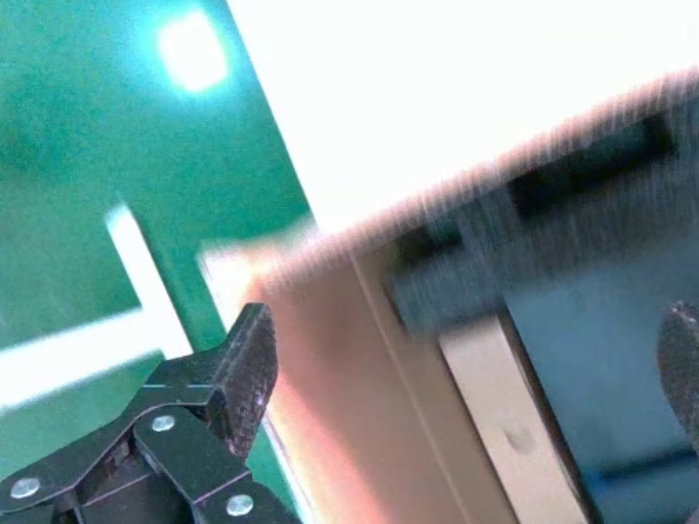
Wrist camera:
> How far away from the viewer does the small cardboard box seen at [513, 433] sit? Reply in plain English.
The distance between the camera and the small cardboard box seen at [513, 433] comes out to 0.455 m.
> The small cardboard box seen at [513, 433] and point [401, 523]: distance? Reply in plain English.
Going straight from the small cardboard box seen at [513, 433] to point [401, 523] covers 0.151 m.
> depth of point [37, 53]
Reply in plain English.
The camera depth at point [37, 53] is 0.483 m.
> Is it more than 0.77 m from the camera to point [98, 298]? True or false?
False
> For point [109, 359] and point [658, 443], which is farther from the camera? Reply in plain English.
Of the pair point [109, 359] and point [658, 443], the one farther out is point [109, 359].
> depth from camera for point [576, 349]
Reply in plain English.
The distance between the lens and point [576, 349] is 0.458 m.
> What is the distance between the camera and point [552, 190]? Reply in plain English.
Point [552, 190] has a depth from the camera of 0.370 m.
